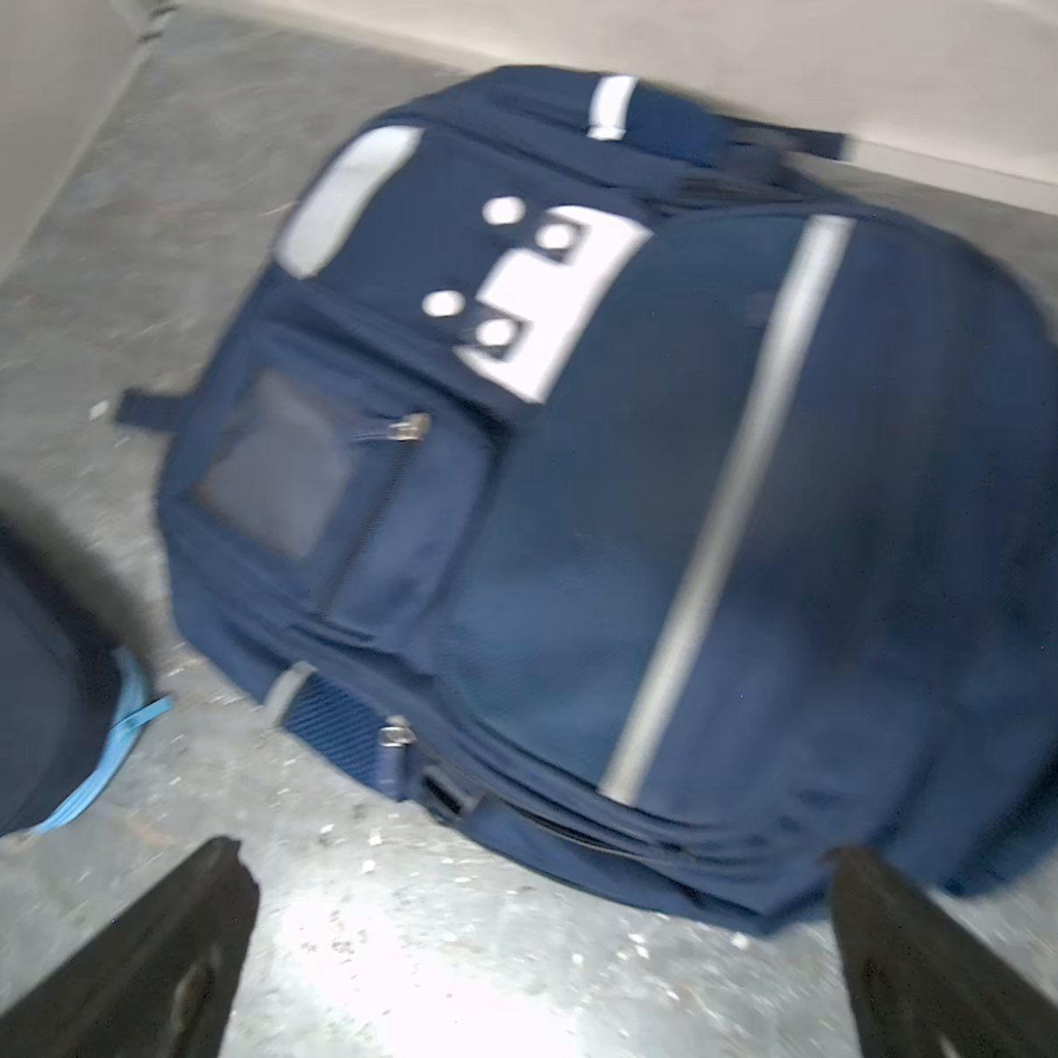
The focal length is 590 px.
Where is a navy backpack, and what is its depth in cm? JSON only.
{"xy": [646, 505], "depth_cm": 23.4}
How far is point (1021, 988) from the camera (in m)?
0.07
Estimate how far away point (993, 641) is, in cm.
21.1
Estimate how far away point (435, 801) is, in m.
0.28
